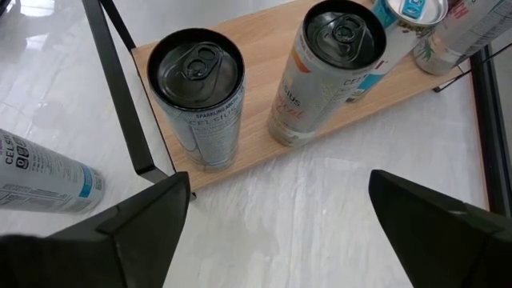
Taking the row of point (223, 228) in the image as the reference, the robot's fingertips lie above it.
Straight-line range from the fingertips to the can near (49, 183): 211mm.
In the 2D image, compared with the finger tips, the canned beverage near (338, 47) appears higher.
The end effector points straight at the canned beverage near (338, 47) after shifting 41mm right and 56mm up.
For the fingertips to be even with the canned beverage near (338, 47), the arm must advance 76mm.
